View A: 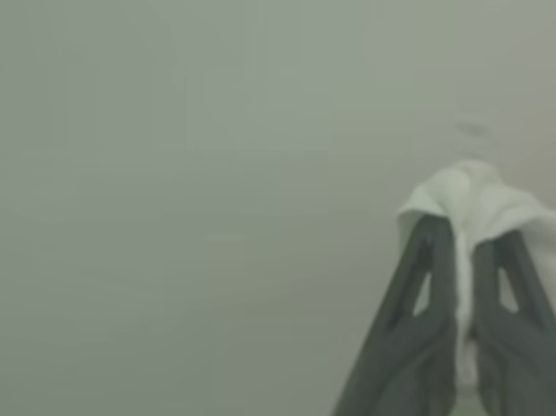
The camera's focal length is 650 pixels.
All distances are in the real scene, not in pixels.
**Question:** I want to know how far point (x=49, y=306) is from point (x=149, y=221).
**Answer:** 0.076 m

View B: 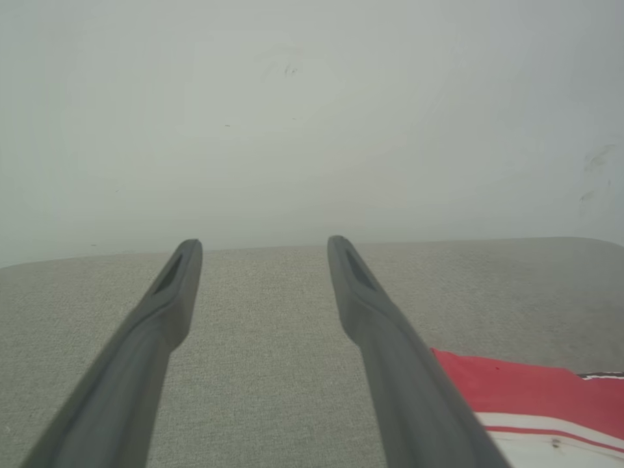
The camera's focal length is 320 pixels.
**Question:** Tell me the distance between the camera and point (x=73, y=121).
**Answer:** 0.482 m

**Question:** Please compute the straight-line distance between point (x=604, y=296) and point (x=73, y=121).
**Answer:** 0.819 m

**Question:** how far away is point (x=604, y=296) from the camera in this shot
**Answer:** 0.432 m

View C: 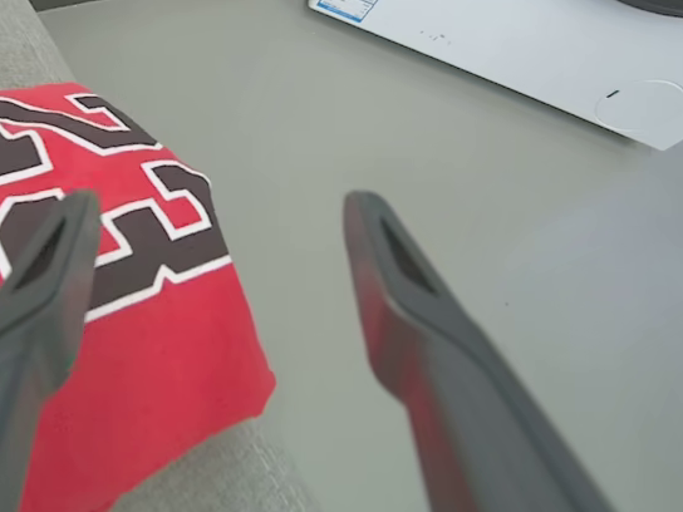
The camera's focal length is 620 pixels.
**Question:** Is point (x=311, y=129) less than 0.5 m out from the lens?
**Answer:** nope

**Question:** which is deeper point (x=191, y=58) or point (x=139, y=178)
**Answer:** point (x=191, y=58)

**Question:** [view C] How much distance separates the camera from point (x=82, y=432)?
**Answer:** 0.152 m

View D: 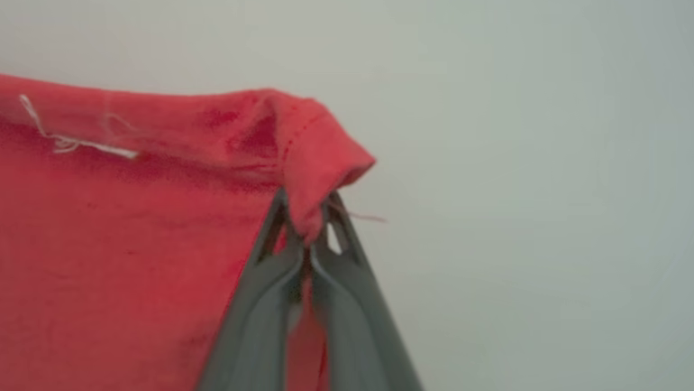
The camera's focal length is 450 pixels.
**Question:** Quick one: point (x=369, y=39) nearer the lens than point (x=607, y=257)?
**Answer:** yep

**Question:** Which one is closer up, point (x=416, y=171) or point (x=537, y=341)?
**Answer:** point (x=416, y=171)

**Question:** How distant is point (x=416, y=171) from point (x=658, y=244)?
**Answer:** 0.147 m

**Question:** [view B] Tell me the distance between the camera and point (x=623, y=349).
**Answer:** 0.347 m

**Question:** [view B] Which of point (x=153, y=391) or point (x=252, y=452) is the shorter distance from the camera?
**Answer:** point (x=153, y=391)

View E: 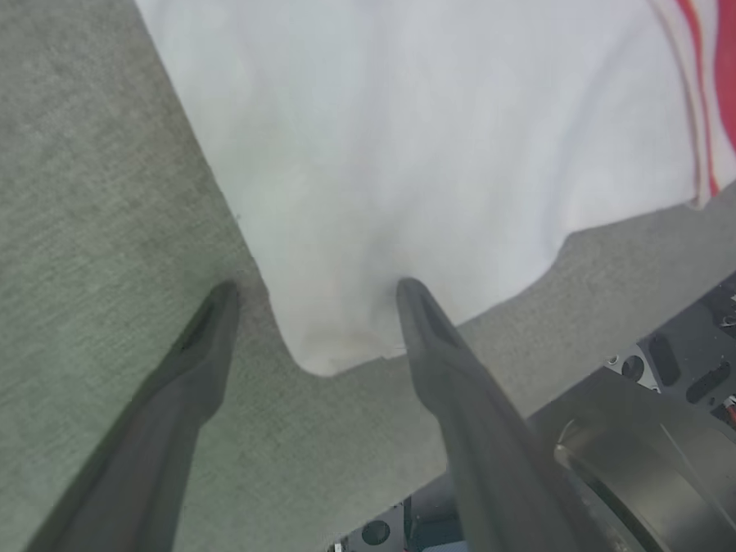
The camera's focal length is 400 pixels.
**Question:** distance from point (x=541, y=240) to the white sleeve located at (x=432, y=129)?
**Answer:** 0.044 m

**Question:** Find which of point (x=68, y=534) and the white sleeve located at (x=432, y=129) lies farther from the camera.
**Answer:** the white sleeve located at (x=432, y=129)

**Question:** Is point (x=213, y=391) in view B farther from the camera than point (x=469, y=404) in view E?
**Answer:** yep

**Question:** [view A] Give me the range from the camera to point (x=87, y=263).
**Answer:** 0.317 m

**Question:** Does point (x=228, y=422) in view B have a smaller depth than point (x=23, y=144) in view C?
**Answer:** nope

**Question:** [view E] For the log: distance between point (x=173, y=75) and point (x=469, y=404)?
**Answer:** 0.086 m

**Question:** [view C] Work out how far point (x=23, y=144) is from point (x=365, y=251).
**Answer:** 0.127 m

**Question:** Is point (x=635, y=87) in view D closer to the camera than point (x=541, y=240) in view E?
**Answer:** nope

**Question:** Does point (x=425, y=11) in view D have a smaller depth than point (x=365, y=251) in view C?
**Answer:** nope

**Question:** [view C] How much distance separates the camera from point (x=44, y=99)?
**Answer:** 0.196 m

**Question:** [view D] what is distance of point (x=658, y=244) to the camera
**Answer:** 0.269 m

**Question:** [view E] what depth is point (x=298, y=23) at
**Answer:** 0.081 m

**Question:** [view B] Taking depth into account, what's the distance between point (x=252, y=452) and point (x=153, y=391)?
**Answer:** 0.201 m

